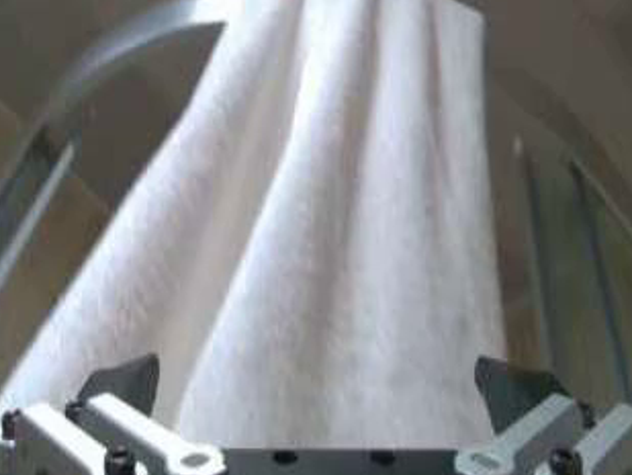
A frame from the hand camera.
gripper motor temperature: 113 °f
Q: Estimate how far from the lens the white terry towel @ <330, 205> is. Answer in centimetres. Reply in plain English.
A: In this image, the depth of the white terry towel @ <330, 205> is roughly 40.2 centimetres.
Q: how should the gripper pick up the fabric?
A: pinch a fold or an edge of it gently between the fingers and pull slowly so it doesn't snag.
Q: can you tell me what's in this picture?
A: a soft whitish cloth hangs in loose folds in front of a two-fingered gripper, with curved shiny metal-looking parts and a blurry brownish background around it.
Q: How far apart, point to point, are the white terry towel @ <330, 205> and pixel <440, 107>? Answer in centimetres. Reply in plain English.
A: Straight-line distance, the white terry towel @ <330, 205> to pixel <440, 107>: 17.9 centimetres.
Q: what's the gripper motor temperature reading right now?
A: it's reading 113 °f.
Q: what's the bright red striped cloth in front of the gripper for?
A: the cloth there isn't red or striped, it's plain and whitish, and the photo doesn't show what it's for.
